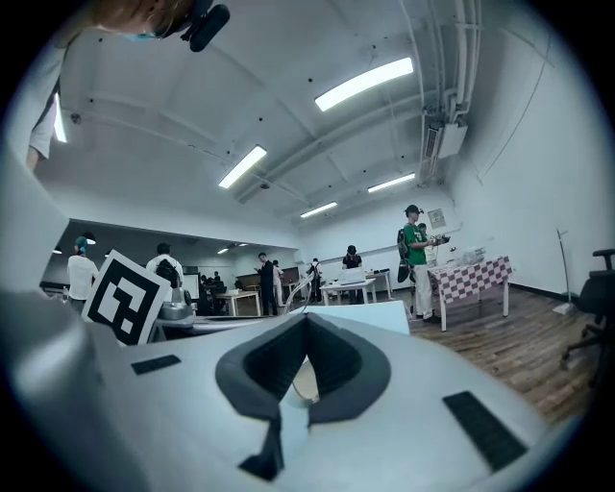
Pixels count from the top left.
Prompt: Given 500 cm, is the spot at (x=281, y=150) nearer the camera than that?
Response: Yes

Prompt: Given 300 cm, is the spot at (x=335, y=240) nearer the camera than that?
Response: No

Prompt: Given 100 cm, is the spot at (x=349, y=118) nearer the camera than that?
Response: No

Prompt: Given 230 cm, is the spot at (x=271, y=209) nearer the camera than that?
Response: No

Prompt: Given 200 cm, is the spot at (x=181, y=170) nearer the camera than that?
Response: No

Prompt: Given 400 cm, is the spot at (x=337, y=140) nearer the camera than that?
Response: Yes

